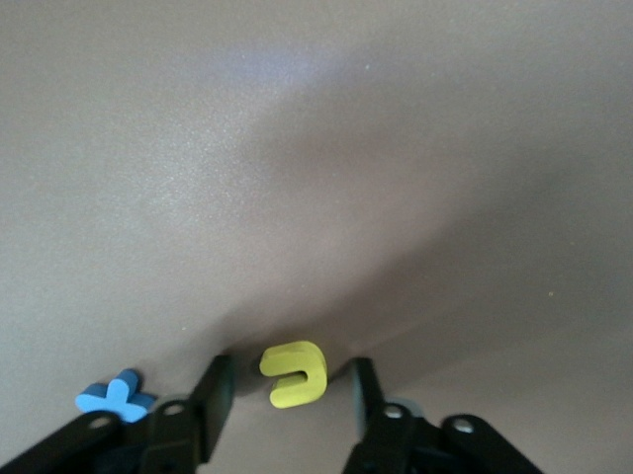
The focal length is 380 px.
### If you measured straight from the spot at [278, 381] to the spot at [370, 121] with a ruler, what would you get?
approx. 0.106 metres

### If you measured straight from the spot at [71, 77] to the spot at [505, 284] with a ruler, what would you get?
approx. 0.176 metres

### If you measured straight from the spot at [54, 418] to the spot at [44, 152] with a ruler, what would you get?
approx. 0.113 metres

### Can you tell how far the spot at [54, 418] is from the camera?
approx. 0.164 metres

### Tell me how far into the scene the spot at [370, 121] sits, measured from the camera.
approx. 0.134 metres

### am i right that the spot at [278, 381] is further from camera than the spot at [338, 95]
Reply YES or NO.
YES

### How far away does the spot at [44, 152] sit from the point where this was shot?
approx. 0.140 metres

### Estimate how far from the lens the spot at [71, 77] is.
approx. 0.135 metres

